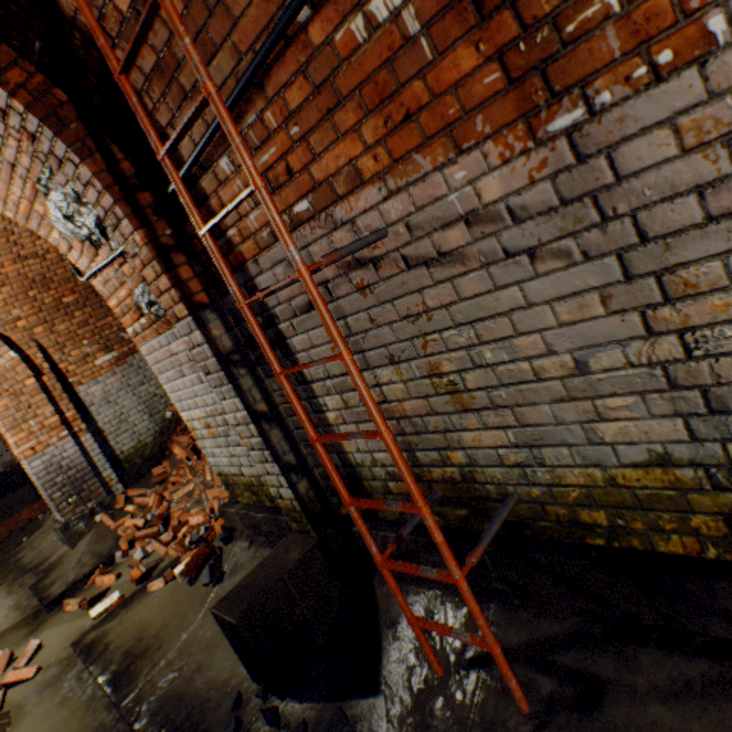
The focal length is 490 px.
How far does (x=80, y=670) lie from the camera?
4.35m

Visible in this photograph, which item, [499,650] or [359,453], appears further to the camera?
[359,453]

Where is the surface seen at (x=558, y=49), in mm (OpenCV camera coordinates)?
(500, -827, 1260)

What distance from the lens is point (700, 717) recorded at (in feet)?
5.34

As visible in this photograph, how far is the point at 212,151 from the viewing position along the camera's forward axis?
2.22m

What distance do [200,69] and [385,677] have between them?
2698mm

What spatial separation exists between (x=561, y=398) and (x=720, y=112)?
959 mm

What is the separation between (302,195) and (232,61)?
58cm

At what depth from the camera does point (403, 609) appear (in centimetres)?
221

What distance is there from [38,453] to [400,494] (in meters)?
6.74

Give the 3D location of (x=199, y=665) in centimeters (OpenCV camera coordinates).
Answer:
(-115, 203, 337)

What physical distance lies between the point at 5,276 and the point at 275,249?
6.48 m

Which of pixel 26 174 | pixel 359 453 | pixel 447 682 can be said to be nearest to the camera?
pixel 447 682

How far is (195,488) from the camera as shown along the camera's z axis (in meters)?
6.80

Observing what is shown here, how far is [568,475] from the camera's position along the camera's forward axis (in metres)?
1.94

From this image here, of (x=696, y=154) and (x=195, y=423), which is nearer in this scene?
(x=696, y=154)

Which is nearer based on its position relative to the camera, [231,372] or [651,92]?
[651,92]

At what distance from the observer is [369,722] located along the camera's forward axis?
2358 millimetres

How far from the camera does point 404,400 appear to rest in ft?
7.56

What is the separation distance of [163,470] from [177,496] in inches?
47.7

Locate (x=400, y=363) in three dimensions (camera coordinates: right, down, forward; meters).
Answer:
(0.15, -0.02, 2.20)

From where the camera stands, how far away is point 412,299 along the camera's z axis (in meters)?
1.98

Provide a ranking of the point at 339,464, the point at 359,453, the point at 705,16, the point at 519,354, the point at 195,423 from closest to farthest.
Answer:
the point at 705,16 → the point at 519,354 → the point at 359,453 → the point at 339,464 → the point at 195,423
